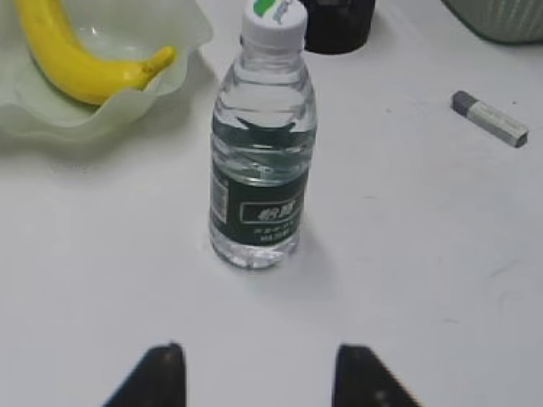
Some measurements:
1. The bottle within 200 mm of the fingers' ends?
no
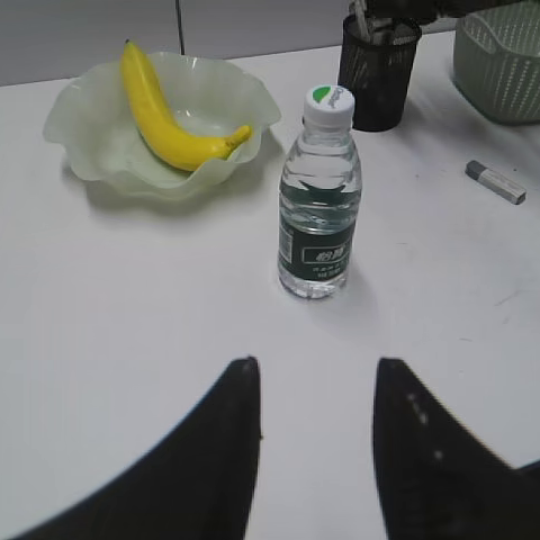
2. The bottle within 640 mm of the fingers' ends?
yes
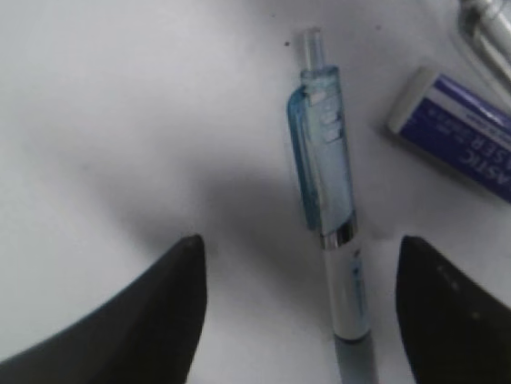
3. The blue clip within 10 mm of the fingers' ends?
no
